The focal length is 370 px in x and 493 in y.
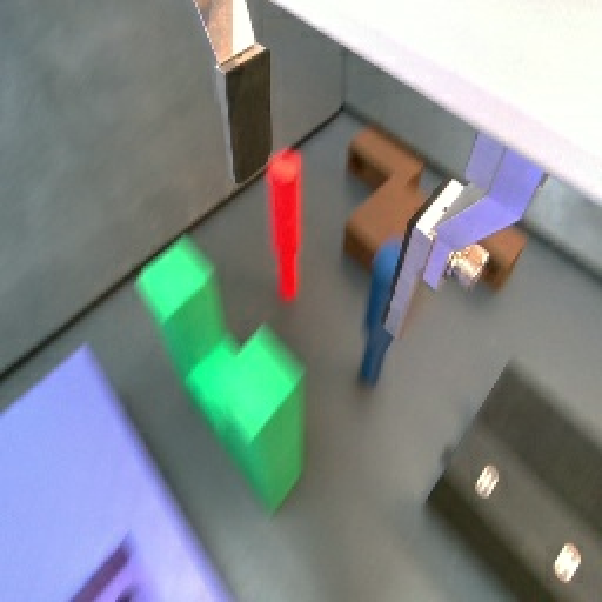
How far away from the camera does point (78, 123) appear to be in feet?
1.006

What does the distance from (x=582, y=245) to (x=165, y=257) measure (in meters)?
0.353

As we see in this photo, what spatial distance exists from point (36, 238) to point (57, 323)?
0.054 meters

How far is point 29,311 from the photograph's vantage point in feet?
0.960

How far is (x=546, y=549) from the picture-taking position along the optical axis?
0.221 metres

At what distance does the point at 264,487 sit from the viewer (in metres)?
0.208

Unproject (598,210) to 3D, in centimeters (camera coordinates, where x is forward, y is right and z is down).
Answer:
(32.0, 26.7, -6.1)

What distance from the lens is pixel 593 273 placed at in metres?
0.327

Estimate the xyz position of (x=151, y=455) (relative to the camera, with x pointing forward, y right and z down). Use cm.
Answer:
(26.0, -10.1, 8.1)

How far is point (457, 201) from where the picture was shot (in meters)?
0.104

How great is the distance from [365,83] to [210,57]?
184 mm

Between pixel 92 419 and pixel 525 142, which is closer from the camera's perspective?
pixel 525 142

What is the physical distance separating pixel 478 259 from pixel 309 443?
18.0 cm

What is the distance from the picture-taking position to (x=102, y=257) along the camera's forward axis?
320 millimetres

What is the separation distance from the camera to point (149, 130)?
33.7 cm

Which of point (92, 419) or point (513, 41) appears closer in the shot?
point (513, 41)

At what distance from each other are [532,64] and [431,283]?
6.2 cm

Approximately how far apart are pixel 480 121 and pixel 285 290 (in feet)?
0.839

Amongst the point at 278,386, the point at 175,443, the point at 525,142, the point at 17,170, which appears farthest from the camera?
the point at 17,170

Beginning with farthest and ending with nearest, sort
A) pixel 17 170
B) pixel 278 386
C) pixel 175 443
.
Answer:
pixel 17 170
pixel 175 443
pixel 278 386

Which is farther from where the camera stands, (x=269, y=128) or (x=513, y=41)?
(x=269, y=128)

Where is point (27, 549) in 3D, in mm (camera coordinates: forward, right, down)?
(183, -134, 92)

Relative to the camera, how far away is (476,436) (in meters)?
0.256
